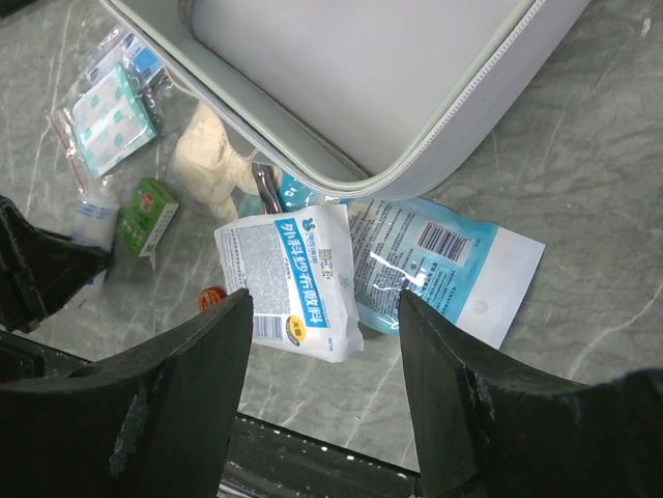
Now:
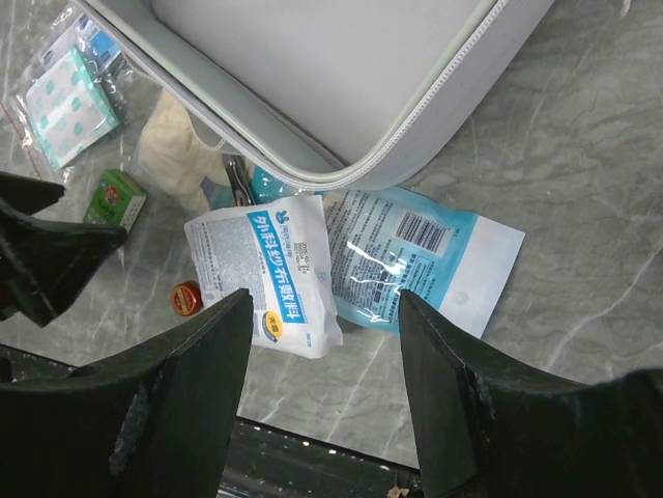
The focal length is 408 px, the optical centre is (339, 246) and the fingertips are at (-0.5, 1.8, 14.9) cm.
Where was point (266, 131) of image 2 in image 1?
[296, 142]
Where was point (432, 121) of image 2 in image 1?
[455, 135]
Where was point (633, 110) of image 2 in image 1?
[653, 126]
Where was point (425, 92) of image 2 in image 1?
[448, 107]
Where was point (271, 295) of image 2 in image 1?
[295, 300]
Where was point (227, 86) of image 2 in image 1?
[259, 100]
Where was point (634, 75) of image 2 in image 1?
[654, 92]
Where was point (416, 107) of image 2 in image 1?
[440, 120]
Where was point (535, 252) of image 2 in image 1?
[555, 264]
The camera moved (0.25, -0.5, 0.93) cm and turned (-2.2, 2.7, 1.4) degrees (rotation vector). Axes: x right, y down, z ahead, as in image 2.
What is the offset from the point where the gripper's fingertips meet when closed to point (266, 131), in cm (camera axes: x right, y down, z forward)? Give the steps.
Same point in image 1: (296, 142)
Lens distortion: small
Corrected for the turn = (296, 142) rotated by (2.2, -2.7, -1.4) degrees = (273, 126)
Parallax in x = 273 - 266 = 7 px, too small to triangulate
Estimated depth: about 21.0 cm
Right of the camera = (x - centre x) * depth / focal length = (266 - 339) * 21.0 / 408 = -3.8 cm
Down from the camera = (y - centre y) * depth / focal length = (131 - 246) * 21.0 / 408 = -5.9 cm
Offset = (right, down, depth) - fingertips = (-3.8, -5.9, 21.0) - (-0.5, 1.8, 14.9) = (-3.3, -7.7, 6.1) cm
Between the fingers? no
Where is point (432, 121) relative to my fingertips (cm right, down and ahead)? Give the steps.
Same point in image 1: (455, 135)
Lens distortion: small
Corrected for the turn = (455, 135) rotated by (2.2, -2.7, -1.4) degrees = (433, 117)
Parallax in y = 117 - 121 = -4 px, too small to triangulate
Estimated depth: about 18.0 cm
Right of the camera = (x - centre x) * depth / focal length = (432 - 339) * 18.0 / 408 = 4.1 cm
Down from the camera = (y - centre y) * depth / focal length = (121 - 246) * 18.0 / 408 = -5.5 cm
Offset = (right, down, depth) - fingertips = (4.1, -5.5, 18.0) - (-0.5, 1.8, 14.9) = (4.6, -7.3, 3.1) cm
Between the fingers? no
